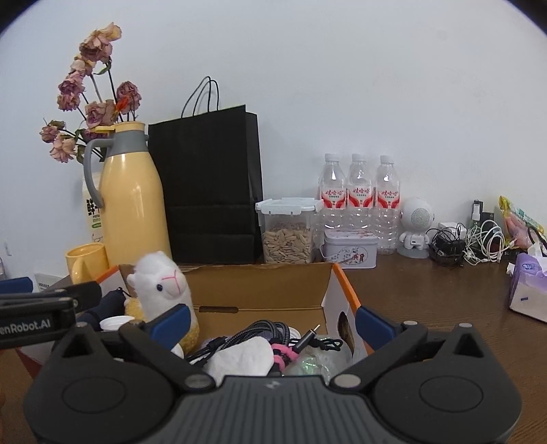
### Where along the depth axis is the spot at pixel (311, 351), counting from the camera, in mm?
189 mm

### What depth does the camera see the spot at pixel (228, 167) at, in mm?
481 mm

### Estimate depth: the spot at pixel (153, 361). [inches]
2.4 in

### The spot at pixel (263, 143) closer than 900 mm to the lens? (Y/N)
Y

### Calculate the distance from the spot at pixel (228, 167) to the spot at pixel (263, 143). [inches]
5.4 in

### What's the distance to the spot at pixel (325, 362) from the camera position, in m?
0.175 m

